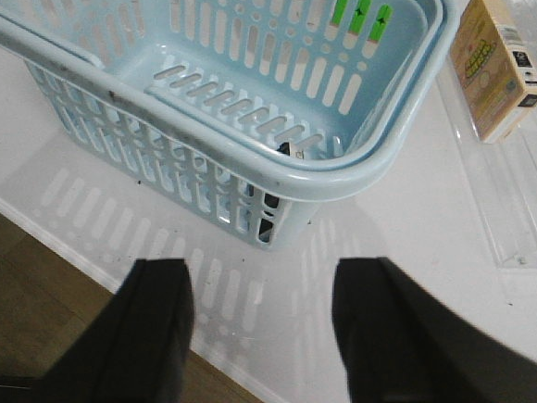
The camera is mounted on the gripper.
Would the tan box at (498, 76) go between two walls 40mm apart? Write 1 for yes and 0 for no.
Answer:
0
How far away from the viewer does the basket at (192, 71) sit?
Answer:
Roughly 51.3cm.
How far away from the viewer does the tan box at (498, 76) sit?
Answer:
About 46.8cm.
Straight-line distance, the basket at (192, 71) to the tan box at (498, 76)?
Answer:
~32.2cm
